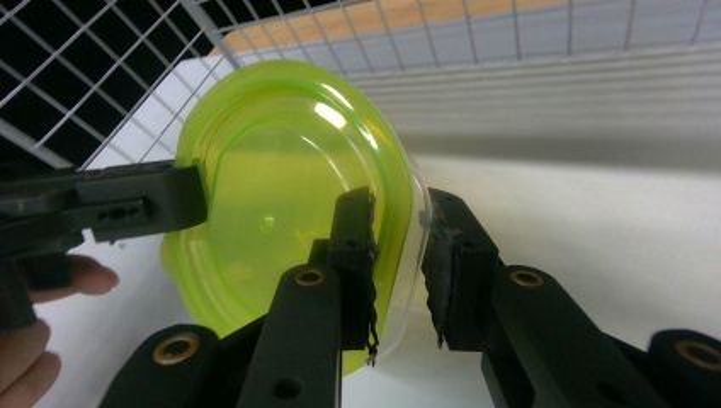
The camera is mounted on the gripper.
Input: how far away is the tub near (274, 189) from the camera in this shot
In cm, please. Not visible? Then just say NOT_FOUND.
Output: 13 cm
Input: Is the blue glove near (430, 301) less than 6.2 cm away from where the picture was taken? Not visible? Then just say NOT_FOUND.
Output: NOT_FOUND
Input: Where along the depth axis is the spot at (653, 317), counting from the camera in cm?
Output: 12 cm
